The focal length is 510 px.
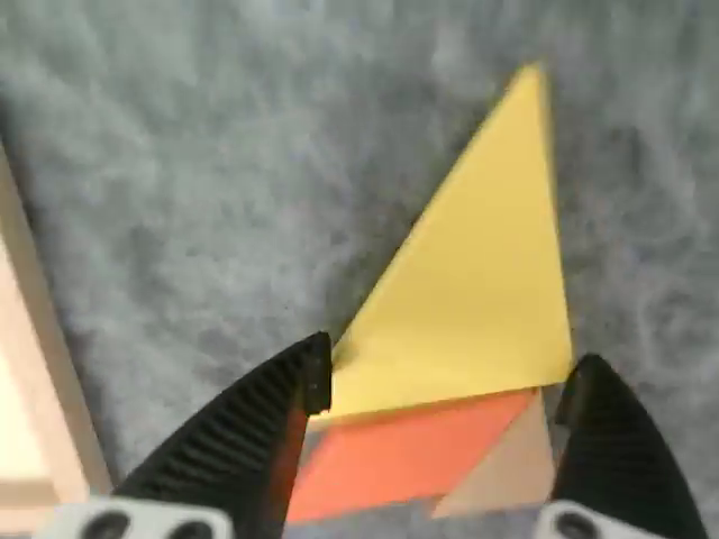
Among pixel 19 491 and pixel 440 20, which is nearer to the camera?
pixel 440 20

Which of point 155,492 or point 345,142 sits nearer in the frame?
point 155,492

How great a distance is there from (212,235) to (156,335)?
0.03 m

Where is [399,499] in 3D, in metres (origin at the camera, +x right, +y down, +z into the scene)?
(0.012, 0.064, 0.138)

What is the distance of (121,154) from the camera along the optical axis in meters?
0.11

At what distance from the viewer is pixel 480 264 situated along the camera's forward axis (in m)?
0.11

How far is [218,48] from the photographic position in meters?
0.10

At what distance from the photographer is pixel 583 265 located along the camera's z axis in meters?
0.12

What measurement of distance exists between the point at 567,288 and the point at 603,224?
0.054 feet

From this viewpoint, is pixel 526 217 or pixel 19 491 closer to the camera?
pixel 526 217

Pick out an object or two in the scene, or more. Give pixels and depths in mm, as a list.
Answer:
- yellow triangle [483, 282]: 111 mm

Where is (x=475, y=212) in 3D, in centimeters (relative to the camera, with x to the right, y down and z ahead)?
(2.5, -1.1, 10.5)

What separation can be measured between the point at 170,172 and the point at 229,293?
3.1 cm

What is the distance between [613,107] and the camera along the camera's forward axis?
0.335ft

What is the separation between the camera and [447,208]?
0.10 metres

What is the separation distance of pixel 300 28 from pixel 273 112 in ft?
0.06

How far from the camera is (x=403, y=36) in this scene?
0.323 ft

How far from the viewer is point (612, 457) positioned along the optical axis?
86 millimetres
